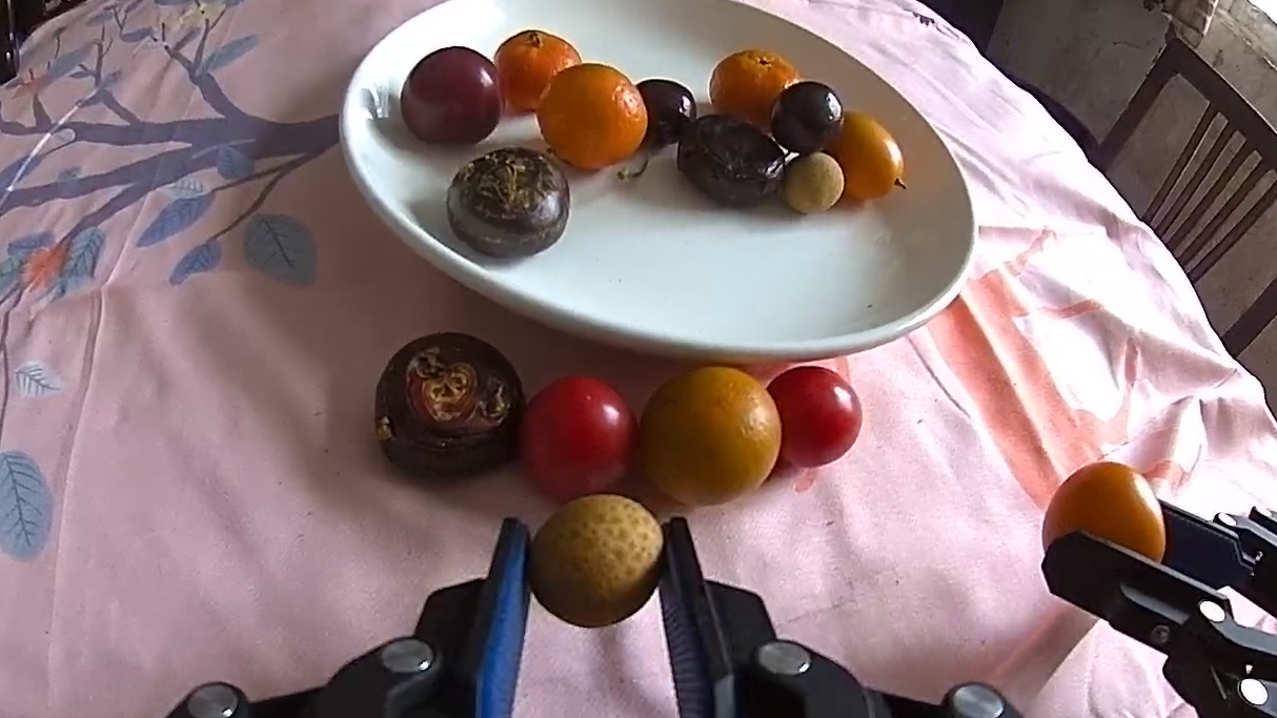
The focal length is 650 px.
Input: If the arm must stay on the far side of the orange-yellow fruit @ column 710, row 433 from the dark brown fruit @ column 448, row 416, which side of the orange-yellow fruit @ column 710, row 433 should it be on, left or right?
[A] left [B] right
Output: [B] right
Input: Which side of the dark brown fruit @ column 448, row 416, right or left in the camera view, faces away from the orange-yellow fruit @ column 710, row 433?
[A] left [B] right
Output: [A] left
